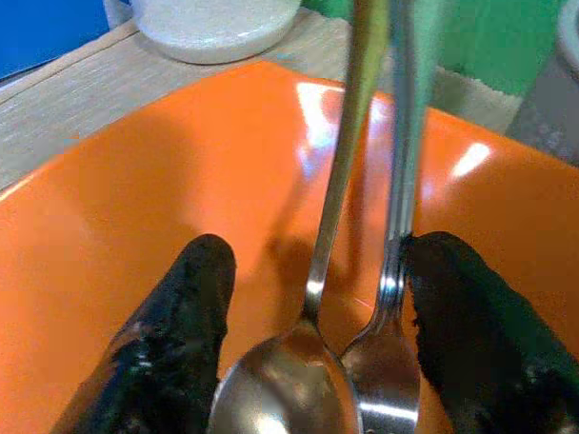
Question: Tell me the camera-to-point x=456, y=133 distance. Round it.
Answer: 11 centimetres

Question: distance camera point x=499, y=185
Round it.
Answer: 11 centimetres

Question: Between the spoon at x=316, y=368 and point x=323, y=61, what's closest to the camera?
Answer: the spoon at x=316, y=368

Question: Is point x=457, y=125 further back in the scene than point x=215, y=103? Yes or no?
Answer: no

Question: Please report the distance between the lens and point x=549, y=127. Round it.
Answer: 11 centimetres

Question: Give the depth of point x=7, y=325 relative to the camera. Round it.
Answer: 11 centimetres

